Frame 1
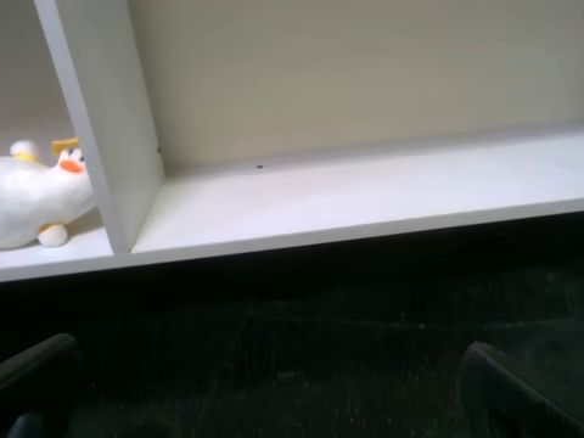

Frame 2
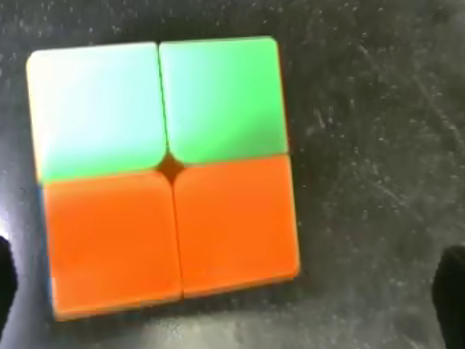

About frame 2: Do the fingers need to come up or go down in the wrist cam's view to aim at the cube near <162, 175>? Up
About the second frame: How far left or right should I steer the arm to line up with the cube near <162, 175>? Left 0.5 inches
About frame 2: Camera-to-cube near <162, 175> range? Approximately 3.7 inches
